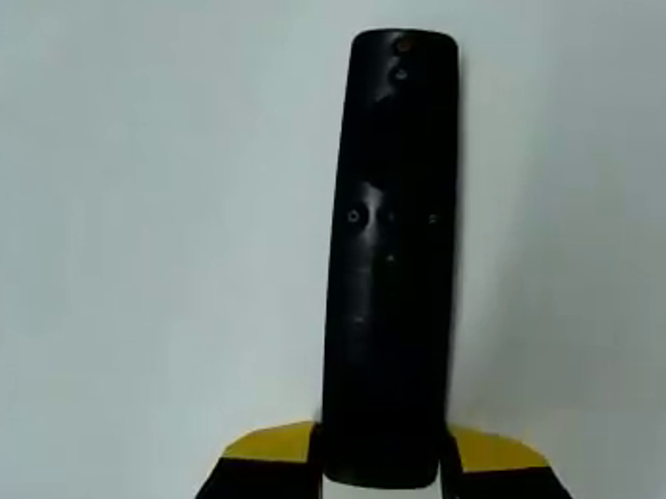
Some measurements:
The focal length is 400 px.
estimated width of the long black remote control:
35 millimetres.
